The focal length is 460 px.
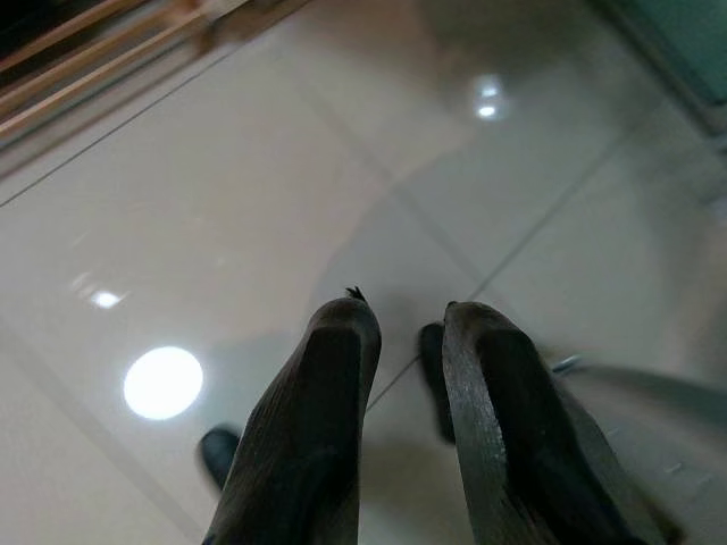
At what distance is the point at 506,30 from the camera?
0.879m

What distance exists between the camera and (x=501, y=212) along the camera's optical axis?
0.842 metres

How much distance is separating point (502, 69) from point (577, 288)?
0.436 m

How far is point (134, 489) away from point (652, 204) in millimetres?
1024

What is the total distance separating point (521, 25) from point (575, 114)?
19.9 cm

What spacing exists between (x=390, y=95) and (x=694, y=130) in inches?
26.01

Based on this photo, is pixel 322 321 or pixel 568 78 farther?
pixel 568 78

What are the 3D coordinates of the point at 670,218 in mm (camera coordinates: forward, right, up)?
(927, 614, 110)

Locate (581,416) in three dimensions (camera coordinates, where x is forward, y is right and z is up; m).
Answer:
(0.065, 0.030, -0.020)

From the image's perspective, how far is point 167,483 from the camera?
0.629 metres

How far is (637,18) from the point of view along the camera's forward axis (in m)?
0.954

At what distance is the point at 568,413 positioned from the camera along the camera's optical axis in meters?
0.064

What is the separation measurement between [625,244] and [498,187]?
282mm

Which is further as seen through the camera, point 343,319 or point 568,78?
point 568,78

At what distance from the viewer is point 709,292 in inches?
36.90

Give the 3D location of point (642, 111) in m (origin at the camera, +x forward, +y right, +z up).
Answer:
(0.938, 0.563, 0.329)

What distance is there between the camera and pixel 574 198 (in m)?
0.875

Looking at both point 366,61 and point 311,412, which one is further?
point 366,61

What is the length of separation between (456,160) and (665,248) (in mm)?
464

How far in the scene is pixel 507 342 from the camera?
75 mm

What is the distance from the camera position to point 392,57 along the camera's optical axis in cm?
84.6
